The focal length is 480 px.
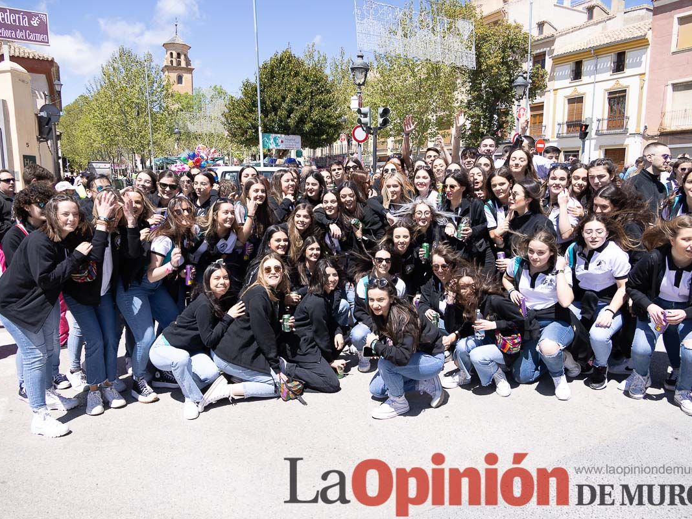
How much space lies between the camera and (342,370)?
4.29m

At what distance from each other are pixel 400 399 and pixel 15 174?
16.6 meters

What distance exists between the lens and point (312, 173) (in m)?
5.29

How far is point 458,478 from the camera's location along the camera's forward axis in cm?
282

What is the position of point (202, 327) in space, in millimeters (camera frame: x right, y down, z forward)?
(-1127, 531, 3745)

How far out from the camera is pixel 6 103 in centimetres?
1626

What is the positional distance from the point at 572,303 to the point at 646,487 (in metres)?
1.68

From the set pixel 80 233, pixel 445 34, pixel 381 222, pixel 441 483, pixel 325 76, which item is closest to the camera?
pixel 441 483

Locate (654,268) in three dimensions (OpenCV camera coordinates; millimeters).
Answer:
(2338, 71, 3585)

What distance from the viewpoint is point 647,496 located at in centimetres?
261

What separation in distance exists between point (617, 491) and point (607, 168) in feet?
10.2

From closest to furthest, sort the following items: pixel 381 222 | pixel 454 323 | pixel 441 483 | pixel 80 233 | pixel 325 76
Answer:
pixel 441 483 → pixel 80 233 → pixel 454 323 → pixel 381 222 → pixel 325 76

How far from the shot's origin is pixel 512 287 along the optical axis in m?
4.00

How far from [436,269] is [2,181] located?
17.2 feet

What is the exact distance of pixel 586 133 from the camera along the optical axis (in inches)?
580

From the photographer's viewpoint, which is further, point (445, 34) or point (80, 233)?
point (445, 34)

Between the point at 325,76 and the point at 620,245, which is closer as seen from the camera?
the point at 620,245

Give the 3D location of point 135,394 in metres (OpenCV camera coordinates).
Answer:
(-1.73, 1.11, 3.94)

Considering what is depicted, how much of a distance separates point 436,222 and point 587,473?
2550 millimetres

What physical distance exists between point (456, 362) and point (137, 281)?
2.74 m

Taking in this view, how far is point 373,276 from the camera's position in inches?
175

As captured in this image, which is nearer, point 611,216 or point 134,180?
point 611,216

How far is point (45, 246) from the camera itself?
3.15 metres
